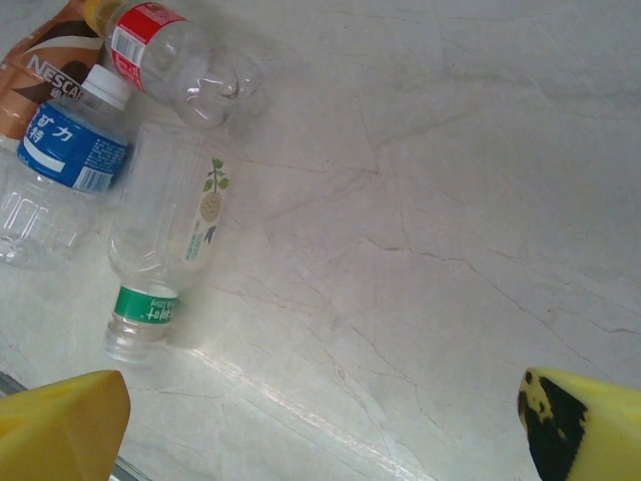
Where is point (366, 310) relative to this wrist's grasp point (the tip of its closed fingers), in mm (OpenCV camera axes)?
(32, 11, 173)

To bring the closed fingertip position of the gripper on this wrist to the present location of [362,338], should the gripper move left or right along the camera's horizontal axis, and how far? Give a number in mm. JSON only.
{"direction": "right", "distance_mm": 30}

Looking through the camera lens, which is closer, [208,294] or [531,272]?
[531,272]

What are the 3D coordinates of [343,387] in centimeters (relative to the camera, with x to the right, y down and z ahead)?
(1.8, 9.8, 26.5)

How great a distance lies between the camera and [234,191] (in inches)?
11.84

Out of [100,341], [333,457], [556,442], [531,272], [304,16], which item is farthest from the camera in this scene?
[100,341]

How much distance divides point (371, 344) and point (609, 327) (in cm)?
14.0

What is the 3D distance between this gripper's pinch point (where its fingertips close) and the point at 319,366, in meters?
0.185

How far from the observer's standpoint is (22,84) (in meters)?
0.295

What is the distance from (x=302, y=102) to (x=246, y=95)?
0.044 meters

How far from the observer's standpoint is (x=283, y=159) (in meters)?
0.292

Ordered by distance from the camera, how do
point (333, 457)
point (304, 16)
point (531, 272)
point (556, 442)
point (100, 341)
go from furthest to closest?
point (100, 341)
point (304, 16)
point (333, 457)
point (531, 272)
point (556, 442)

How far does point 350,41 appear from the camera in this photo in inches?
11.25

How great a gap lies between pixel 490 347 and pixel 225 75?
24.1 centimetres

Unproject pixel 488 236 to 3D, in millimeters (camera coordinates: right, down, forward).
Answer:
(110, -3, 249)

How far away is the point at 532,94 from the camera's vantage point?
25.0 cm

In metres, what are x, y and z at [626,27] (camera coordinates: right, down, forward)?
(0.190, -0.131, 0.239)

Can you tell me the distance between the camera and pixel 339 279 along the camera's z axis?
273 millimetres

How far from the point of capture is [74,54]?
0.309 metres

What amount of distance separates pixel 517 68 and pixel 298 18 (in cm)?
16.1

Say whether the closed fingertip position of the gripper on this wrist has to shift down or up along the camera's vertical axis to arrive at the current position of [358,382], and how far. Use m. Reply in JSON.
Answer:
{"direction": "down", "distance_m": 0.059}

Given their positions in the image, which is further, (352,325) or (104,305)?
(104,305)

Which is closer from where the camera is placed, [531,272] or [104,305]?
[531,272]

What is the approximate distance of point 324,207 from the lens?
28.0 centimetres

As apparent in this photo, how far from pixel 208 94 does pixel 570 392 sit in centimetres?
25.0

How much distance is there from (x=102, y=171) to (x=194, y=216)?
3.90 inches

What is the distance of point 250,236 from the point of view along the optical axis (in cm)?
29.3
